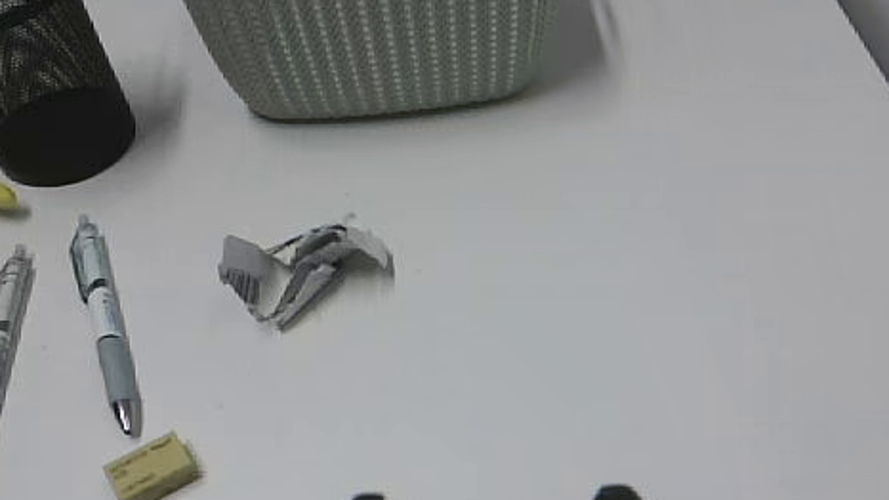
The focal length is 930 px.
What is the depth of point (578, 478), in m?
0.38
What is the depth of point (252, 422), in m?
0.40
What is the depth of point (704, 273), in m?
0.44
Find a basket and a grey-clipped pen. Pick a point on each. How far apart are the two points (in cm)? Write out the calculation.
Basket: pixel (317, 33), depth ≈ 46.8 cm
Grey-clipped pen: pixel (88, 249), depth ≈ 46.8 cm
Gap in the image plane ≈ 15.6 cm
Depth gap = 46.8 - 46.8 = 0.0 cm
Straight-line distance = sqrt(gap in the image plane^2 + depth gap^2) = sqrt(15.6^2 + 0.0^2) = 15.6 cm
